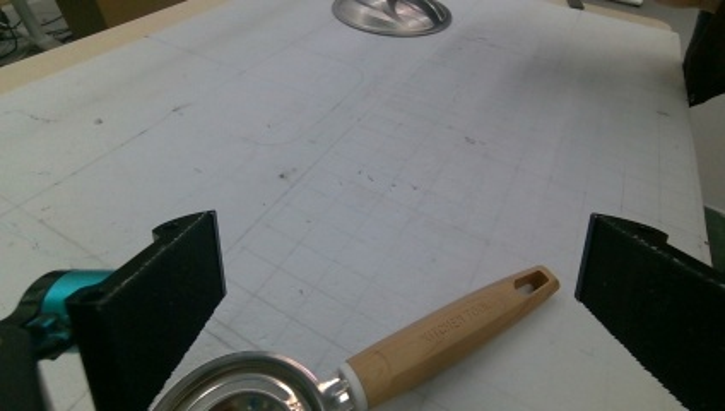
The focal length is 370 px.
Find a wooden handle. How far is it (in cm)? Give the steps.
Location: (431, 345)
Endpoints: (443, 307), (468, 354)
Size in the image = sqrt((468 - 443)**2 + (354 - 307)**2) = 53 px
Physical size ~ 2.3 cm
Depth = focal length * physical size / size in the image = 370 * 2.3 / 53 = 16.1 cm
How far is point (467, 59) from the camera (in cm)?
39.0
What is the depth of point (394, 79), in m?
0.350
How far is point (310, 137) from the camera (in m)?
0.282
